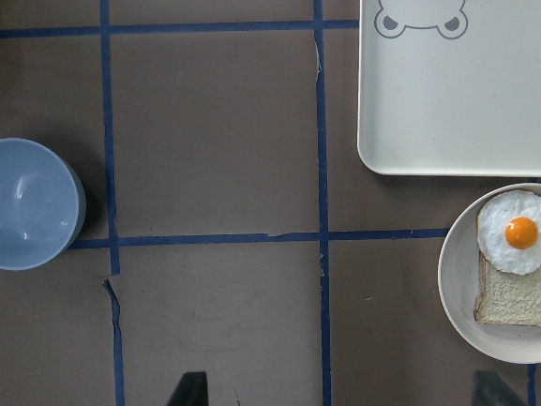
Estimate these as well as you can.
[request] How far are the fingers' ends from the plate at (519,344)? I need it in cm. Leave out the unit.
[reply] 41.6
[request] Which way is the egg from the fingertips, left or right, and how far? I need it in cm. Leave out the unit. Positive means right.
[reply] +21.9
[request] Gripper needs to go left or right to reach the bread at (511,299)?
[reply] right
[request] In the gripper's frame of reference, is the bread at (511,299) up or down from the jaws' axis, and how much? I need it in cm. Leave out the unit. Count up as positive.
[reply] -5.8
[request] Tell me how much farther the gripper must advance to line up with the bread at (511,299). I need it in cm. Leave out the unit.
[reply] 31.9
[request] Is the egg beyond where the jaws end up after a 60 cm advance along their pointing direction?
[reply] Nope
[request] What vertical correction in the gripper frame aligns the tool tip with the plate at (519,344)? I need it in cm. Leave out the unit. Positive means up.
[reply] -11.2
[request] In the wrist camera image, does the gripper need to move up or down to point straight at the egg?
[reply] up
